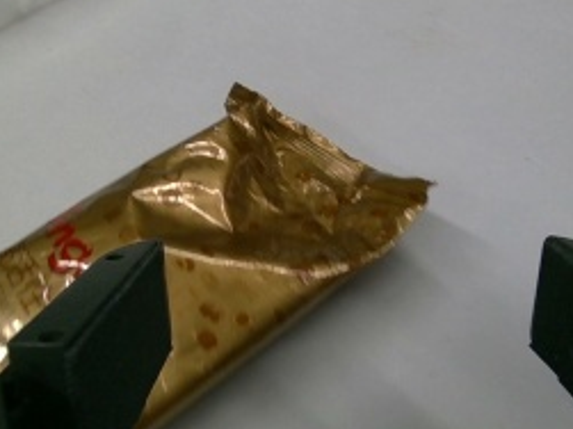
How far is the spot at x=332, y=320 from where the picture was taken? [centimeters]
15.5 cm

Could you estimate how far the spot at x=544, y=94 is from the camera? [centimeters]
20.3 cm

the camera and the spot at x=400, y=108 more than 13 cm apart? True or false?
true

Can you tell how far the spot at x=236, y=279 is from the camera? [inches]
5.4 in

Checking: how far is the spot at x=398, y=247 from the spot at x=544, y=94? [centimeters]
9.9 cm

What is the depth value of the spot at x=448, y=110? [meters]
0.205 m

